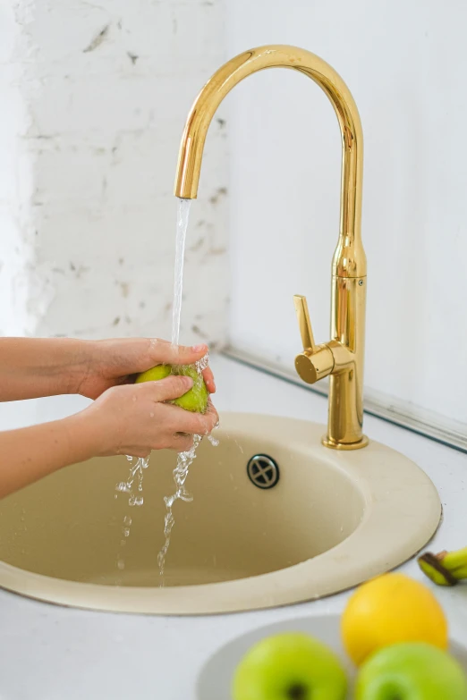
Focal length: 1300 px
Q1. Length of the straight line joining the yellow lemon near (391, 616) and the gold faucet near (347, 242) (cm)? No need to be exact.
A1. About 47cm.

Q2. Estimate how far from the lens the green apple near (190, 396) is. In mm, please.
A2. About 1233mm.

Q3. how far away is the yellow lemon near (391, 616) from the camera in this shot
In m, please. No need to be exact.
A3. About 0.93m.

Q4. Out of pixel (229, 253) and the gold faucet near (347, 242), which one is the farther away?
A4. Pixel (229, 253).

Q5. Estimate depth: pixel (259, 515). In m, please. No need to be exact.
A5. About 1.41m.

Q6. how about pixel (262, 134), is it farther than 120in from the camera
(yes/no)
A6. No.

